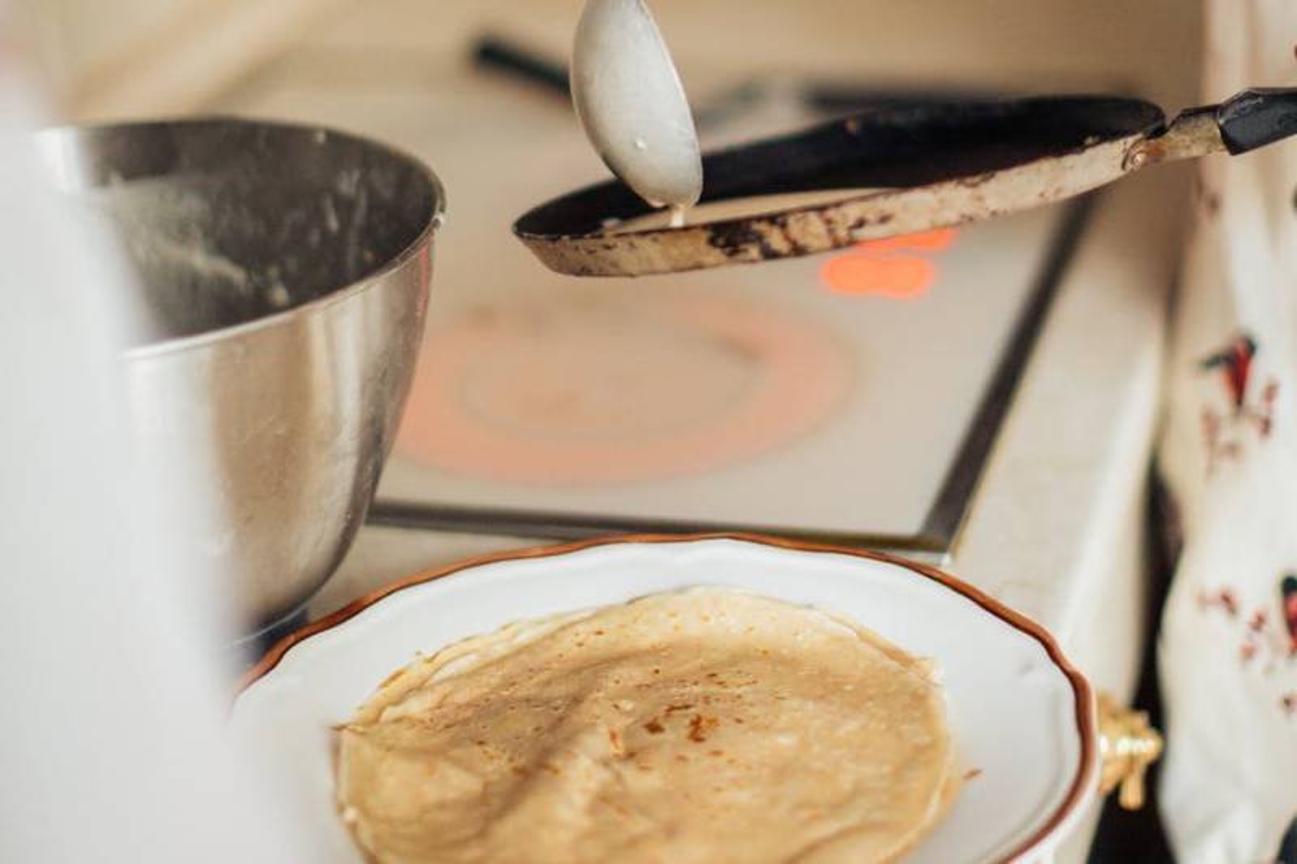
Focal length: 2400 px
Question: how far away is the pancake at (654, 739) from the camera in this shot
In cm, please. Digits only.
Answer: 84.1

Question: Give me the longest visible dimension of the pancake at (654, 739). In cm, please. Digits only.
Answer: 21.3

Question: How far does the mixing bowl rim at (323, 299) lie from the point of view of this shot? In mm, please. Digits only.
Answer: 867

